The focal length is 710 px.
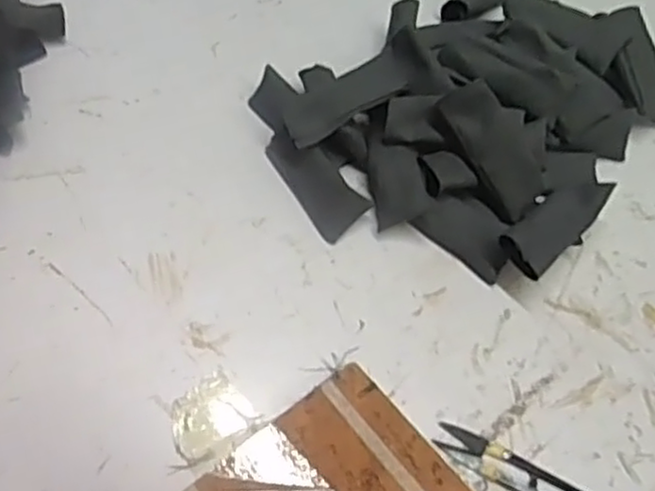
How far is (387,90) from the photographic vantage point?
1.895 feet

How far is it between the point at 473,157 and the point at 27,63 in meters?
0.40

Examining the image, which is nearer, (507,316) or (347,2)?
(507,316)

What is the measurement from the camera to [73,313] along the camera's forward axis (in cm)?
49.9

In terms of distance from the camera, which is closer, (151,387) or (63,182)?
(151,387)

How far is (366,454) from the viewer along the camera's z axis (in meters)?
0.46

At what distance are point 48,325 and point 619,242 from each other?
43.2 centimetres

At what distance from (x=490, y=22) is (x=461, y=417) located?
0.38 metres

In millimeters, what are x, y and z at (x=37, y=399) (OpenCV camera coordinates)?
(-194, 101, 463)

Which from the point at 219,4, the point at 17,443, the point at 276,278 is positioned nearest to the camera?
the point at 17,443

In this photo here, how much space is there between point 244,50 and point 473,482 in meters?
0.42

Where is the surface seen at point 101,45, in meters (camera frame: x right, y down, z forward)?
(-0.214, -0.189, 0.644)

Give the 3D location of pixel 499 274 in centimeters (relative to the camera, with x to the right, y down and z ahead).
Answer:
(12.4, 2.0, 54.0)

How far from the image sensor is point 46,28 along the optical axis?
0.64 metres

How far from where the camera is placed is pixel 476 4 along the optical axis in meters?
0.67

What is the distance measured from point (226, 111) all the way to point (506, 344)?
0.30m

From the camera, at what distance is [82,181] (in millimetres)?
562

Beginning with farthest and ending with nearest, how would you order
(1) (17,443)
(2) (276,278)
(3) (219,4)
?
(3) (219,4) → (2) (276,278) → (1) (17,443)

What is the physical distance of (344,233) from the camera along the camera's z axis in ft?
1.81

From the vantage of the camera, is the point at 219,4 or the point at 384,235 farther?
the point at 219,4

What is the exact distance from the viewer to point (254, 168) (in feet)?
1.91

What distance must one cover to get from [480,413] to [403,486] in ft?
0.25

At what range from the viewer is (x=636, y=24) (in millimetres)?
636
